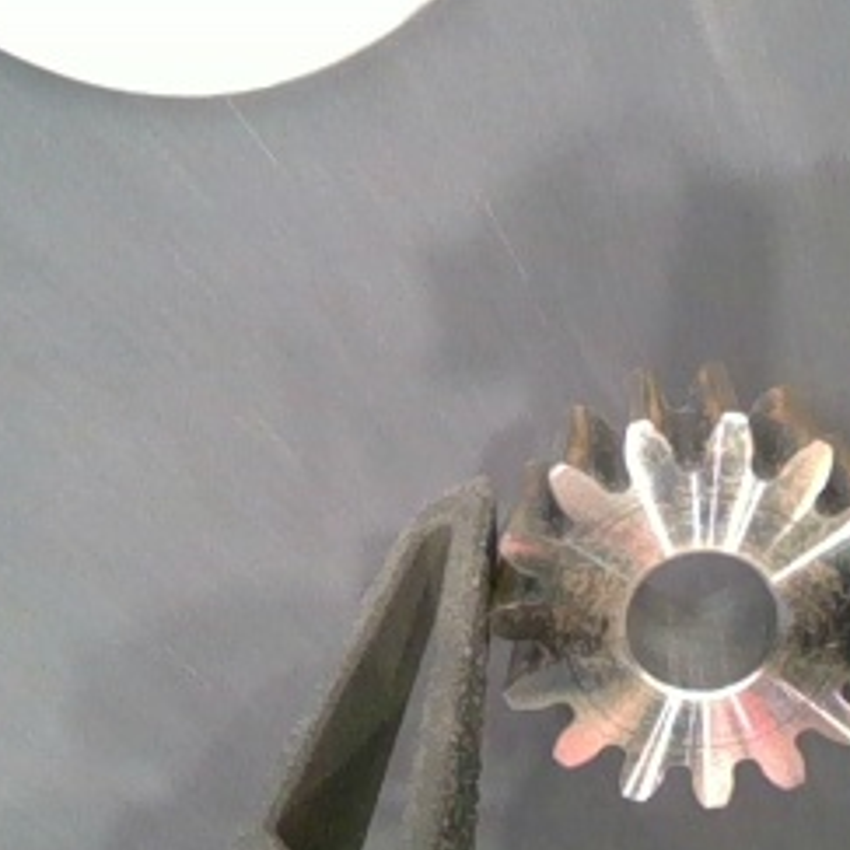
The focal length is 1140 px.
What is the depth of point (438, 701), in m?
0.089
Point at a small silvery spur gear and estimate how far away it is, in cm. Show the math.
Location: (680, 578)
Edge pixels: (686, 769), (725, 379)
Span in pixels = sqrt((725 - 686)^2 + (769 - 379)^2) = 392 px
True span: about 4.0 cm
Distance from the camera = focal length * true span / span in pixels = 1140 * 4.0 / 392 = 11.6 cm
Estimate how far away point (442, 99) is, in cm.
19.0
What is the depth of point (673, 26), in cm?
18.5
